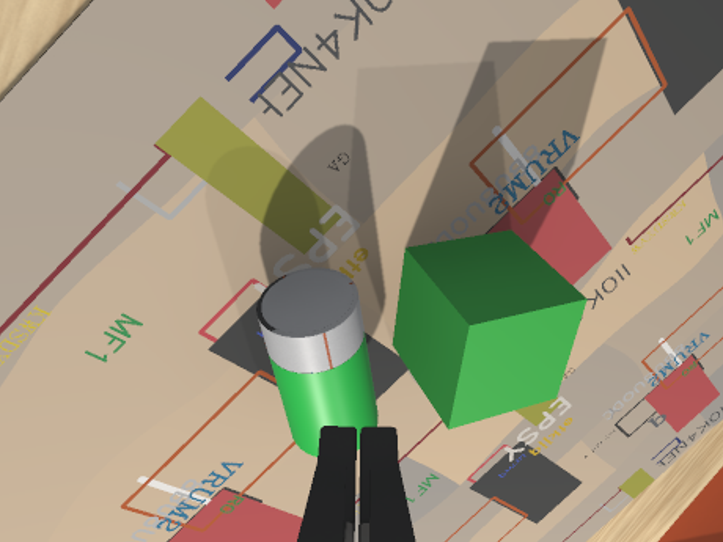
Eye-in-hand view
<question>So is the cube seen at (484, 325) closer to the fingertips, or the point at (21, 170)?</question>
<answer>the cube seen at (484, 325)</answer>
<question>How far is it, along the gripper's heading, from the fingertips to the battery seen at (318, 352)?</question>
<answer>5.7 cm</answer>
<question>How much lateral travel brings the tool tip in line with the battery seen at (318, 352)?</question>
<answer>1.3 cm to the left</answer>
